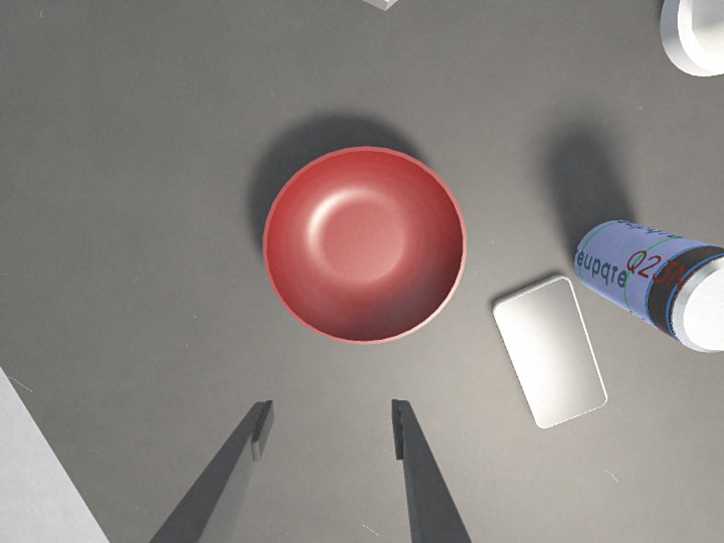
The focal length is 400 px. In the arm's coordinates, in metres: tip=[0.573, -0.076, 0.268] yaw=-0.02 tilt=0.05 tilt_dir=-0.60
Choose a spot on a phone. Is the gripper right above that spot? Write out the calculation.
Phone: at (550, 350)
Spot straight below the gripper: (341, 233)
Gap right in the image ≈ 0.195 m
Gap up in the image ≈ -0.118 m
Image right, in the arm's axes = (cos(yaw), sin(yaw)) = (cos(-0.02), sin(-0.02)) = (1.000, -0.020)
Image up, in the arm's axes = (-sin(yaw), cos(yaw)) = (0.020, 1.000)
Move = gap right * image right + gap up * image up = 0.195 * (1.000, -0.020) + (-0.118) * (0.020, 1.000) = (0.193, -0.122) m
Target = tip + move = (0.573, -0.076) + (0.193, -0.122) = (0.766, -0.198) m
Distance to move = sqrt(0.193^2 + (-0.122)^2) = 0.228 m
Lined up (within 0.02 m)? 0.228 >= 0.02, so no
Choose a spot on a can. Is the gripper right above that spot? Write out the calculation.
Can: at (658, 280)
Spot straight below the gripper: (341, 233)
Gap right in the image ≈ 0.209 m
Gap up in the image ≈ -0.016 m
Image right, in the arm's axes = (cos(yaw), sin(yaw)) = (cos(-0.02), sin(-0.02)) = (1.000, -0.020)
Image up, in the arm's axes = (-sin(yaw), cos(yaw)) = (0.020, 1.000)
Move = gap right * image right + gap up * image up = 0.209 * (1.000, -0.020) + (-0.016) * (0.020, 1.000) = (0.209, -0.020) m
Target = tip + move = (0.573, -0.076) + (0.209, -0.020) = (0.782, -0.096) m
Distance to move = sqrt(0.209^2 + (-0.020)^2) = 0.210 m
Lined up (within 0.02 m)? 0.210 >= 0.02, so no
